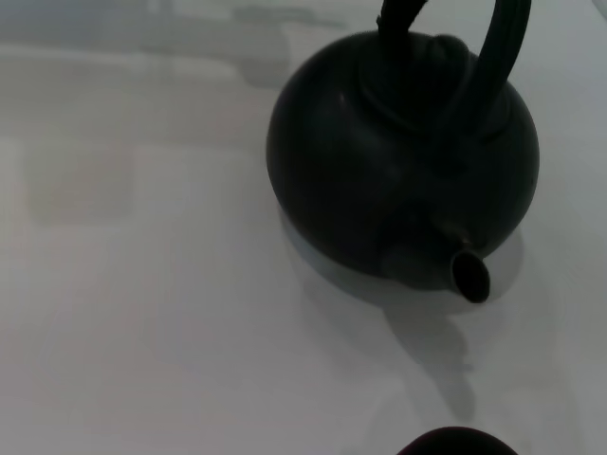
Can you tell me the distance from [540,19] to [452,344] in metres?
0.357

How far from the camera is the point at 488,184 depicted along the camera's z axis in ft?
0.801

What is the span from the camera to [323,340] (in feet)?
0.887

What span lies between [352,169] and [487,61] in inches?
2.67

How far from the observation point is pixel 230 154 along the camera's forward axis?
0.334 m

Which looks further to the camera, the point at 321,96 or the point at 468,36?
the point at 468,36

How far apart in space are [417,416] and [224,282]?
0.357 ft

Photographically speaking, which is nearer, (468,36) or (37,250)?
(37,250)

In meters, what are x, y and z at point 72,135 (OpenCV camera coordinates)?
(-0.131, -0.052, 0.320)

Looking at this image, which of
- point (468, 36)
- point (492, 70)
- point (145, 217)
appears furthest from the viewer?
point (468, 36)

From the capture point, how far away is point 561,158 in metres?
0.393

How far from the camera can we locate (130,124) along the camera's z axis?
0.333 m

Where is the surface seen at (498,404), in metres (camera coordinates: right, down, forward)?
(0.087, 0.081, 0.268)

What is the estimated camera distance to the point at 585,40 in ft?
1.650

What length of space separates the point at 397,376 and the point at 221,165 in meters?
0.152

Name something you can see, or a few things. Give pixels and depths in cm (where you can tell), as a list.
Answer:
- teapot [404, 156]: 23.7 cm
- handle [502, 46]: 20.8 cm
- spout [469, 275]: 20.0 cm
- teacup [456, 442]

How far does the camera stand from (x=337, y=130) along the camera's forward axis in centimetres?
25.1

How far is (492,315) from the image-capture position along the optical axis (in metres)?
0.300
